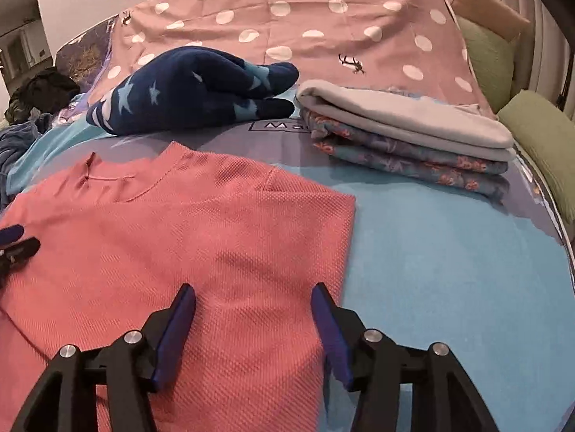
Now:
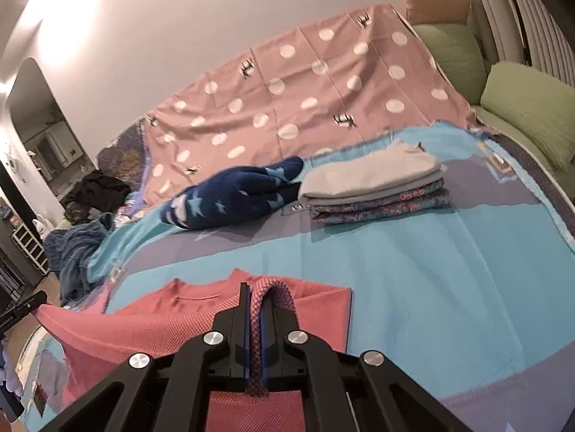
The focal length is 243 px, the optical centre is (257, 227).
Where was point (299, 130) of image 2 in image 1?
[294, 54]
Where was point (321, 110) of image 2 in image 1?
[326, 44]
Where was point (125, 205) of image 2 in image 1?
[68, 107]
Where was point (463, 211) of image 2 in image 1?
[514, 217]
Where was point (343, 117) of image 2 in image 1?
[350, 59]
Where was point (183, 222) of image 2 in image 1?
[107, 122]
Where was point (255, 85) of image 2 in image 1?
[256, 1]
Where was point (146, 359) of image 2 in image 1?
on the gripper
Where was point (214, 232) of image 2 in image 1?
[141, 138]
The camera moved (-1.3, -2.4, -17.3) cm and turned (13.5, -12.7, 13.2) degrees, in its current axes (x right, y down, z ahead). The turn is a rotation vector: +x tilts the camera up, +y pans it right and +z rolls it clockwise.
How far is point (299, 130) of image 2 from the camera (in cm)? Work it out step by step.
In image 1: (294, 54)
Lens distortion: too large to triangulate
Depth ≈ 77.5 cm
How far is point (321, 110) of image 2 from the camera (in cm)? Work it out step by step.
In image 1: (326, 44)
Lens distortion: too large to triangulate
Depth ≈ 78.2 cm
